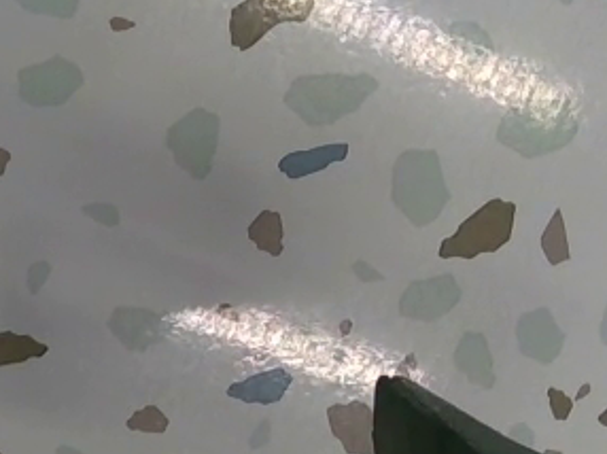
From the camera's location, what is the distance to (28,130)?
0.178 metres

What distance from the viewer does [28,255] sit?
18.4 centimetres

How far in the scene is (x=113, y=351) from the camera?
0.639 feet

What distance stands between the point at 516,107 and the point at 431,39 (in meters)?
0.027

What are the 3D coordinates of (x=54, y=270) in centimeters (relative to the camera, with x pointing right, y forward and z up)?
(-5.8, 18.6, -1.0)

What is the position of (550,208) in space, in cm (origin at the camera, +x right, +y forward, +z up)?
(5.9, 21.2, 0.4)

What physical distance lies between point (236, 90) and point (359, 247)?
0.048 m

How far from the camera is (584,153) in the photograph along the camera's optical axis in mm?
210

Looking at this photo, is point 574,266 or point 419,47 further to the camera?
point 574,266

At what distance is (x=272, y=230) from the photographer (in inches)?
7.74

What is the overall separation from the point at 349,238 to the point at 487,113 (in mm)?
43

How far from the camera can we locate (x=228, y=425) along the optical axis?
8.13 inches

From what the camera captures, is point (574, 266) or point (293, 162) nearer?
point (293, 162)

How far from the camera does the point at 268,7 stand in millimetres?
184

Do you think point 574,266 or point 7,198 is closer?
point 7,198

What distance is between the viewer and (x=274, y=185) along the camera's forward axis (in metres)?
0.194

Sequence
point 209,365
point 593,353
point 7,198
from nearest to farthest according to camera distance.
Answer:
point 7,198 → point 209,365 → point 593,353

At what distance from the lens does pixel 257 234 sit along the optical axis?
196mm

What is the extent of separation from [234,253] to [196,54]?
0.154 ft

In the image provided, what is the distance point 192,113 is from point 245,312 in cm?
5.0

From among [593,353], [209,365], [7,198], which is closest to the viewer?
[7,198]

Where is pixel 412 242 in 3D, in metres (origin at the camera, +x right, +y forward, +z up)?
(0.026, 0.206, -0.004)

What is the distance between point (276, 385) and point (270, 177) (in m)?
0.053
